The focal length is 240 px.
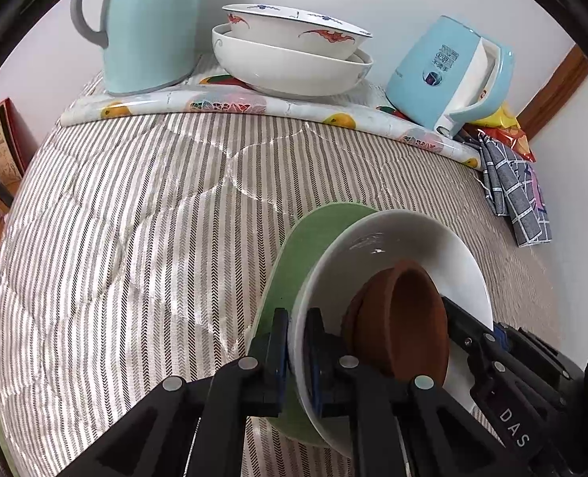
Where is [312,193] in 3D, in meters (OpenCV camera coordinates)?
(0.015, -0.038, 0.203)

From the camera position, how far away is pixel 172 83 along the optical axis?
0.23m

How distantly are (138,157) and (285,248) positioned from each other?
166mm

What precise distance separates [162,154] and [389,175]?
22.6 centimetres

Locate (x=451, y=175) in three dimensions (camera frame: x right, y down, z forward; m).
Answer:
(0.228, -0.096, 0.293)

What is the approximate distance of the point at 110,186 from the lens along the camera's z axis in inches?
6.27

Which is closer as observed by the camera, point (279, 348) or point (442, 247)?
point (279, 348)

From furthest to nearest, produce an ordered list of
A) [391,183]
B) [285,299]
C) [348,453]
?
[391,183] > [285,299] > [348,453]

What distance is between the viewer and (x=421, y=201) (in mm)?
242

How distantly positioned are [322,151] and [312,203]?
6.7 centimetres

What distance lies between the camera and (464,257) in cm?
11.6

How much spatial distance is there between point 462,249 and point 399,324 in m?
0.06

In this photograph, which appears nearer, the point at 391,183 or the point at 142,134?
the point at 142,134

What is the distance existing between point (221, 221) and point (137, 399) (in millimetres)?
137

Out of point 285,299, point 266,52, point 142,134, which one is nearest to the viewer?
point 285,299

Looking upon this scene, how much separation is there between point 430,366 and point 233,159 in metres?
0.21

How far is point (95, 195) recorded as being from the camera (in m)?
0.15

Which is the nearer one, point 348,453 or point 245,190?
point 348,453

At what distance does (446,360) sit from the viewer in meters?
0.10

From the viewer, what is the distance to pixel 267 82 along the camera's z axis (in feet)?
0.69

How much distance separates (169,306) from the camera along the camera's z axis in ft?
0.45

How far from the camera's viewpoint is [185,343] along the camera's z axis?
128 mm

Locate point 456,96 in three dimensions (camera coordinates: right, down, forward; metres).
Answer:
(0.227, -0.206, 0.246)
